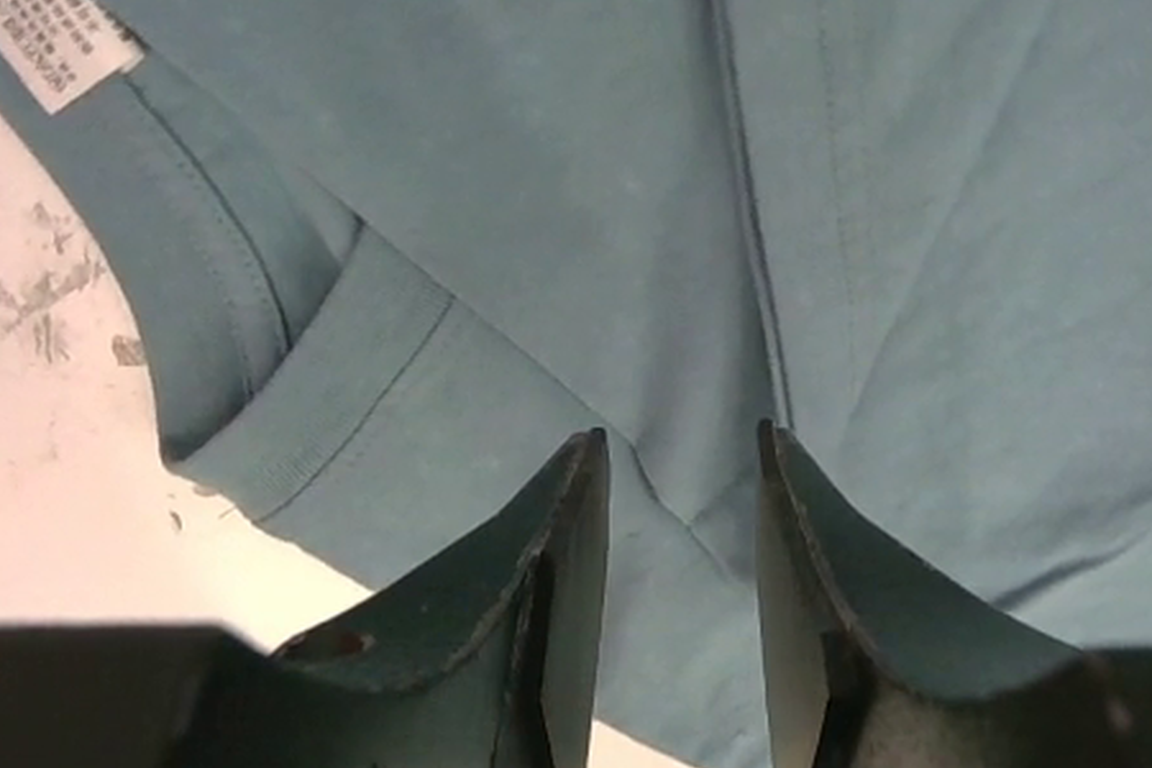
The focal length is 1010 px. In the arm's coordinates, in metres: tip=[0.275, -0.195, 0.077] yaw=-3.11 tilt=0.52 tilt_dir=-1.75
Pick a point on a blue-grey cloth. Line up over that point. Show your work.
Blue-grey cloth: pixel (971, 96)
Going straight down, the gripper lands at: (642, 306)
Gap right in the picture: about 0.066 m
Gap up in the picture: about 0.042 m
Picture right, in the arm's axes = (cos(yaw), sin(yaw)) = (cos(-3.11), sin(-3.11)) = (-1.000, -0.032)
Picture up, in the arm's axes = (-sin(yaw), cos(yaw)) = (0.032, -1.000)
Move = gap right * picture right + gap up * picture up = 0.066 * (-1.000, -0.032) + 0.042 * (0.032, -1.000) = (-0.065, -0.044) m
Goal = tip + move = (0.275, -0.195) + (-0.065, -0.044) = (0.210, -0.239) m
Length of the move = sqrt((-0.065)^2 + (-0.044)^2) = 0.078 m
Lined up to begin with (within 0.02 m)? 0.078 >= 0.02, so no
